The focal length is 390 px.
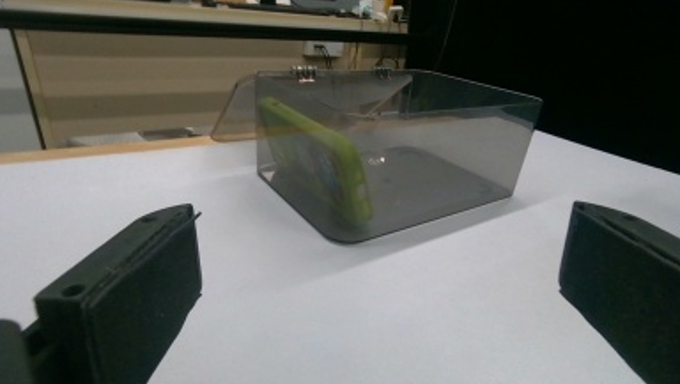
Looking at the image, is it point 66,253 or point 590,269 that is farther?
point 66,253

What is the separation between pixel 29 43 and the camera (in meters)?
1.10

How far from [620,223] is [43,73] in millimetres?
1487

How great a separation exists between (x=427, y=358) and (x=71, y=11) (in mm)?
1380

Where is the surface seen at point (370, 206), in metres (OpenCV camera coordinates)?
(0.023, 0.010, 0.280)

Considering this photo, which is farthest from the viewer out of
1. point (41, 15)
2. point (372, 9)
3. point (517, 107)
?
point (372, 9)

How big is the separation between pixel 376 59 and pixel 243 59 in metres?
0.61

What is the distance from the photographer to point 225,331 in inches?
7.99

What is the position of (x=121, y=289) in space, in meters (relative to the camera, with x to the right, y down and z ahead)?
(-0.036, 0.016, 0.062)

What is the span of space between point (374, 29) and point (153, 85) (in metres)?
0.92

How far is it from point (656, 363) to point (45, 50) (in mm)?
1482

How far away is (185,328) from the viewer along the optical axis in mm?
203

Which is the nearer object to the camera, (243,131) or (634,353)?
(634,353)

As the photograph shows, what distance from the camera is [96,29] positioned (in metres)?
0.93

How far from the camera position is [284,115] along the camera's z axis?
1.011 ft

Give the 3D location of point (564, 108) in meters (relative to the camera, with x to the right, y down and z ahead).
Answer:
(0.784, -0.291, 1.341)

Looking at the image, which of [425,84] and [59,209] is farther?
[425,84]

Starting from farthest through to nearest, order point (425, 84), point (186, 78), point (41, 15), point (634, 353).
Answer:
point (186, 78)
point (41, 15)
point (425, 84)
point (634, 353)

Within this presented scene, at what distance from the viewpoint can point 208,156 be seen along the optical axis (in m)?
0.42

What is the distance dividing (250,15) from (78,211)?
4.205 ft

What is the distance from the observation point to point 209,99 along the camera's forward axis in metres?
1.45

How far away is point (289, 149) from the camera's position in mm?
312

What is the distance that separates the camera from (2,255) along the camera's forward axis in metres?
0.24
